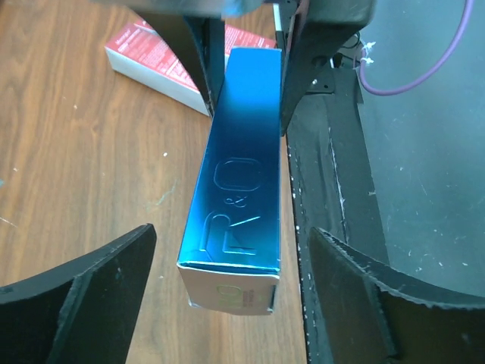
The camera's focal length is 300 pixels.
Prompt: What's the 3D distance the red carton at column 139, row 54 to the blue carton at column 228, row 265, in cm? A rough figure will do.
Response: 36 cm

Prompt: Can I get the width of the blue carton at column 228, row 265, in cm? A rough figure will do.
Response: 4 cm

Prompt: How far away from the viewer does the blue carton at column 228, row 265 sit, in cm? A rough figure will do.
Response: 11 cm

